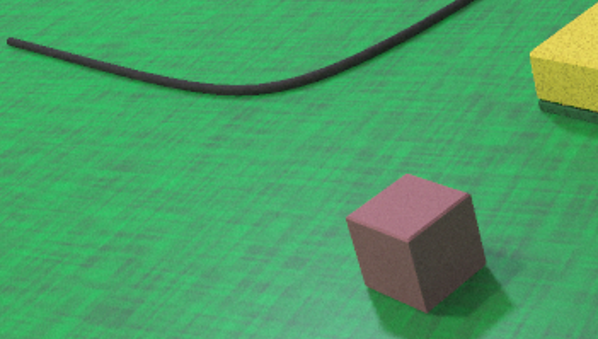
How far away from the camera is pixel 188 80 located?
0.71 metres

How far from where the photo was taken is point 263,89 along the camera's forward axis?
681 mm

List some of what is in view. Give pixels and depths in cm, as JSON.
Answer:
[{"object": "block", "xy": [416, 241], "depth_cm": 45.1}]

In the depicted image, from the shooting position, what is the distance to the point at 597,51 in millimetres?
546

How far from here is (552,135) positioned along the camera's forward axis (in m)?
0.56

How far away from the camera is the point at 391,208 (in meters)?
0.47

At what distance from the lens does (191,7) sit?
0.84m

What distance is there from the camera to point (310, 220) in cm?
55.1

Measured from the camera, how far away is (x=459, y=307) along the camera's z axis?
0.46 metres
